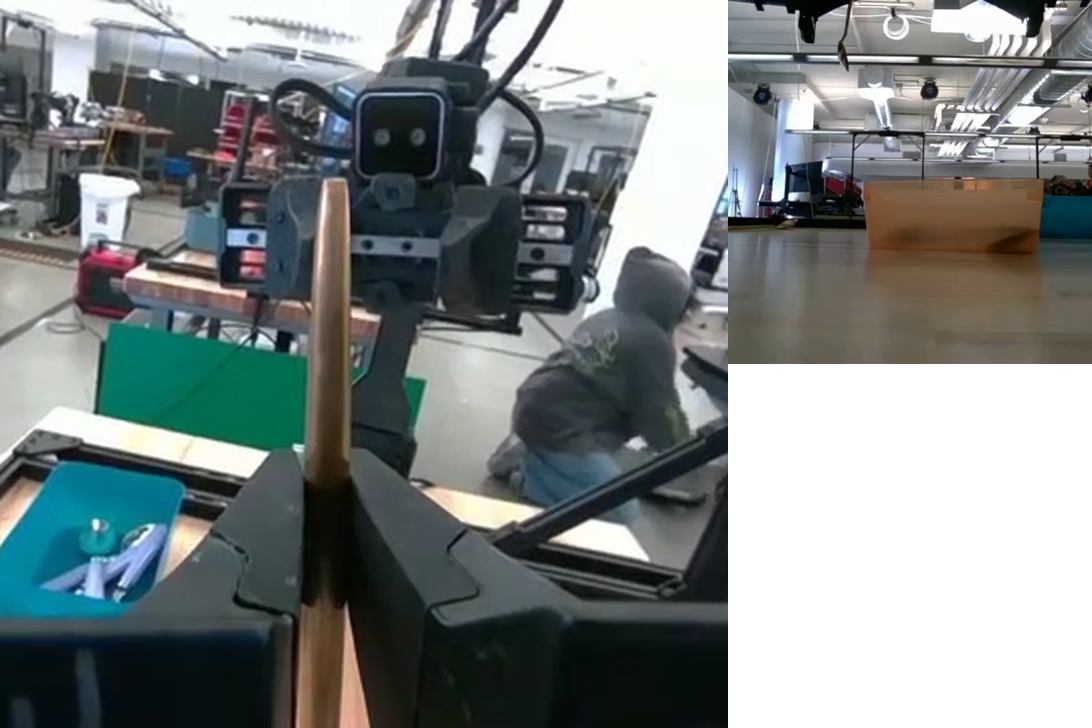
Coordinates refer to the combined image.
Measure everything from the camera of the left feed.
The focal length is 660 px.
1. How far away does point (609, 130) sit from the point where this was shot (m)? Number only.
5.056
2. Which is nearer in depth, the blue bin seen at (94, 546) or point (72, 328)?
blue bin seen at (94, 546)
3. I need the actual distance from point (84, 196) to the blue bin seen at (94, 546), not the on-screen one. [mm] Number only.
4816
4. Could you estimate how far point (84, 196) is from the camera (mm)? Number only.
4760
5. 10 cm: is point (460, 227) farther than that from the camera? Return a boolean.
True
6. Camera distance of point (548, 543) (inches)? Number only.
29.9
